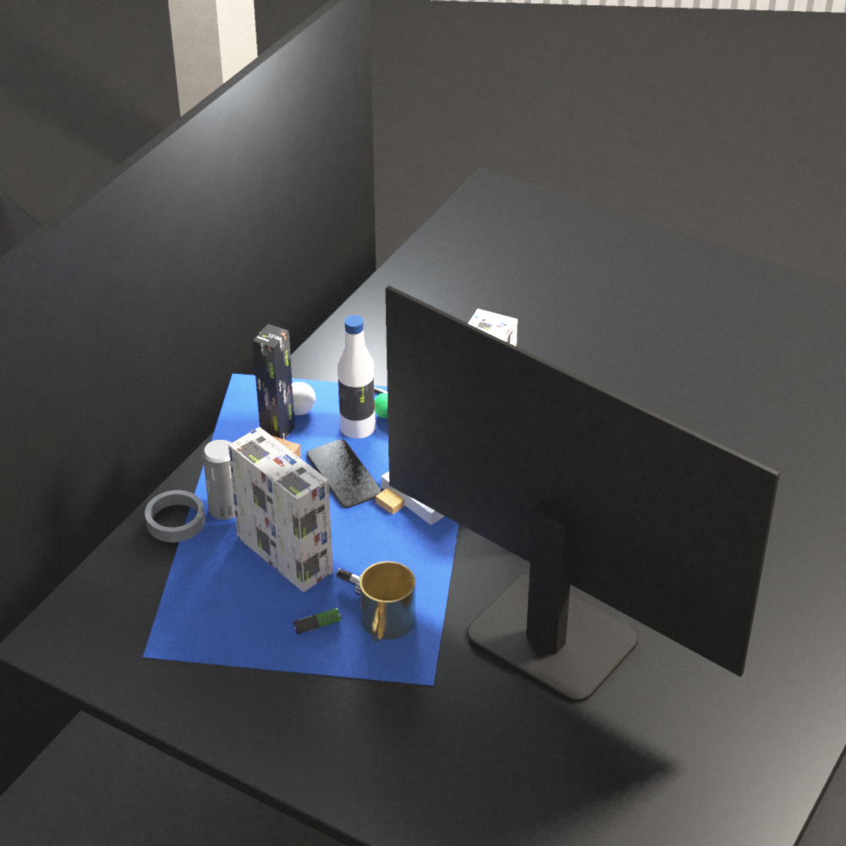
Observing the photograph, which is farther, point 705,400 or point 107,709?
point 705,400

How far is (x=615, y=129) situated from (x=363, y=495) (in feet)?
8.04

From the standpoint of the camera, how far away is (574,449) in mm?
2425

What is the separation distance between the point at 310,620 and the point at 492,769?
0.37 metres

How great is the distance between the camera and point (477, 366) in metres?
2.46

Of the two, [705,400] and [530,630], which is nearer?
[530,630]

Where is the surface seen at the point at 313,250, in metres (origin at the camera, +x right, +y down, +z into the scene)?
(-0.227, -0.357, 3.713)

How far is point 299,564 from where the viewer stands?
2.73 meters

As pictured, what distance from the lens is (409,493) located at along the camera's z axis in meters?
2.73

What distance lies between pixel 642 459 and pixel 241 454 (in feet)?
2.19

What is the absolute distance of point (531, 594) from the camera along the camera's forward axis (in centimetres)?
262.2

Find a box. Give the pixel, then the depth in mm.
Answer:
[274,381], 2928 mm

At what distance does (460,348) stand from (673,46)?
3213 millimetres

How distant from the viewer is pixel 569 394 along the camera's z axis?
2371 millimetres

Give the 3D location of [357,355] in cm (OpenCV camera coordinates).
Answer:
(-10.7, -11.0, 292.7)

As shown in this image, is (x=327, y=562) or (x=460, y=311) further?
(x=460, y=311)

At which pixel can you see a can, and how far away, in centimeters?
(218, 480), 282.4 centimeters

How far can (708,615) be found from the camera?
7.995 feet

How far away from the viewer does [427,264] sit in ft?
11.15
